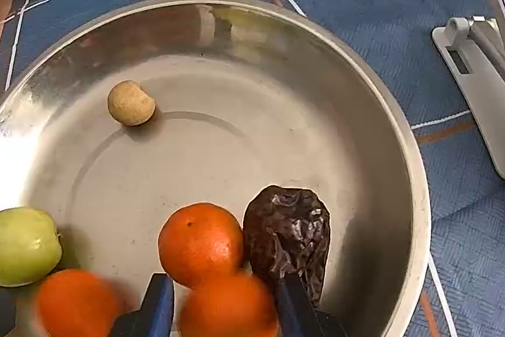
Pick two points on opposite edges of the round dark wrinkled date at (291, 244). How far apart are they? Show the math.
Actual size ≈ 3.3 cm
Opposite edges: (243, 237), (328, 250)
Size in pixels = √((328 − 243)² + (250 − 237)²) = 86 px
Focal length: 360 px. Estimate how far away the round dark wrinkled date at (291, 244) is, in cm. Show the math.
Distance from the camera = focal length × actual size / size in pixels = 360 × 3.3 / 86 = 13.8 cm
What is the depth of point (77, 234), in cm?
17.3
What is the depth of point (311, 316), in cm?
9.3
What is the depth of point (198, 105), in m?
0.186
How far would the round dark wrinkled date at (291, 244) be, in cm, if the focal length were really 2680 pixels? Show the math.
Distance from the camera = focal length × actual size / size in pixels = 2680 × 3.3 / 86 = 102.8 cm
